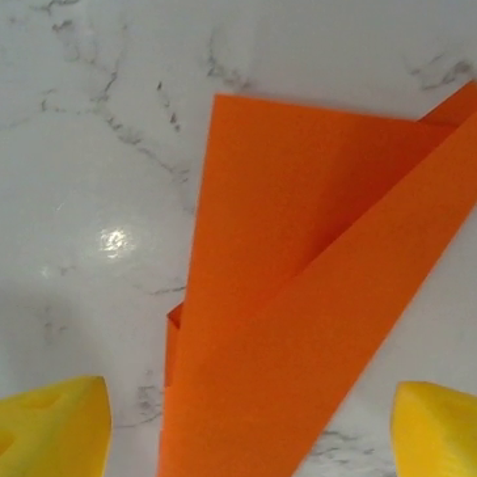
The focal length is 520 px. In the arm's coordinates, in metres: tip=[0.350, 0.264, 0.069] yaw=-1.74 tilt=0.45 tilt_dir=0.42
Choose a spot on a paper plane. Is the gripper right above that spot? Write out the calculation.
Paper plane: pixel (315, 257)
Going straight down, the gripper lands at: (293, 340)
Error right in the image ~ 0.005 m
Error up in the image ~ 0.021 m
Image right, in the arm's axes = (cos(yaw), sin(yaw)) = (cos(-1.74), sin(-1.74)) = (-0.168, -0.986)
Image up, in the arm's axes = (-sin(yaw), cos(yaw)) = (0.986, -0.168)
Move = error right * image right + error up * image up = 0.005 * (-0.168, -0.986) + 0.021 * (0.986, -0.168) = (0.020, -0.008) m
Goal = tip + move = (0.350, 0.264) + (0.020, -0.008) = (0.370, 0.256) m
Length of the move = sqrt(0.020**2 + (-0.008)**2) = 0.022 m
Lined up (within 0.02 m)? 0.022 >= 0.02, so no
